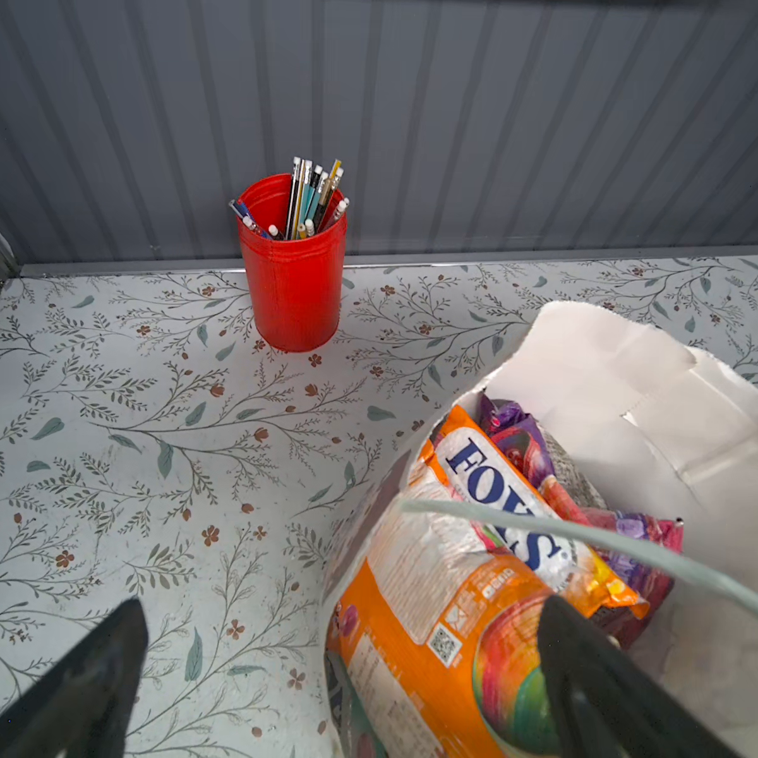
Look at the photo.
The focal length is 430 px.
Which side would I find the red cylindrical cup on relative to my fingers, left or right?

Left.

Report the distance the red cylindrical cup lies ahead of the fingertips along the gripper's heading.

13.9 in.

